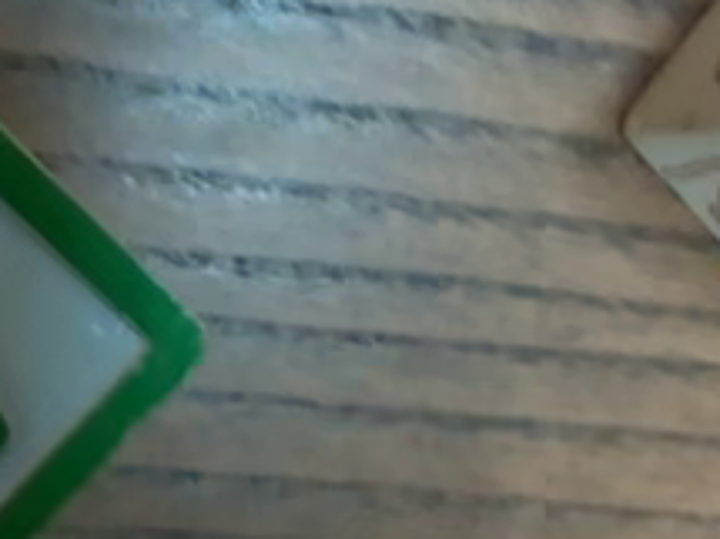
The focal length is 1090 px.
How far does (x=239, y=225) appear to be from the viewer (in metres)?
0.103

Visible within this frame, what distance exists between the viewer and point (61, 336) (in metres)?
0.068

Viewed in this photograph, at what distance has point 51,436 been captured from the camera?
6.9 centimetres

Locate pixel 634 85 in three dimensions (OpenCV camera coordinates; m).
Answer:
(0.028, -0.019, 0.115)

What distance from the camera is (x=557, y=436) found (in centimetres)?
11.6

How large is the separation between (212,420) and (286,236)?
0.75 inches

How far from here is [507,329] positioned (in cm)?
11.3

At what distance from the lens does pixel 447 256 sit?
11.0 cm

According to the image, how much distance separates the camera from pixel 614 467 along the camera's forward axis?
119mm

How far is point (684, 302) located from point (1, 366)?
0.078 m

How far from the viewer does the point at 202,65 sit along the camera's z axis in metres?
0.100

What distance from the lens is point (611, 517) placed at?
0.391ft

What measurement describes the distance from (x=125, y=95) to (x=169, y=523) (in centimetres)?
4.0

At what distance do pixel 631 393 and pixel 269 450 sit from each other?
41mm

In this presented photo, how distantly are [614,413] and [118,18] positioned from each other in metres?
0.065

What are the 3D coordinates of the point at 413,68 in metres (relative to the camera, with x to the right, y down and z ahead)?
(0.005, -0.019, 0.107)

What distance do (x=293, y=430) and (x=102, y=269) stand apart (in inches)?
1.63

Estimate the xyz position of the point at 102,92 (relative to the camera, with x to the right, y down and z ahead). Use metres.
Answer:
(-0.023, -0.016, 0.098)
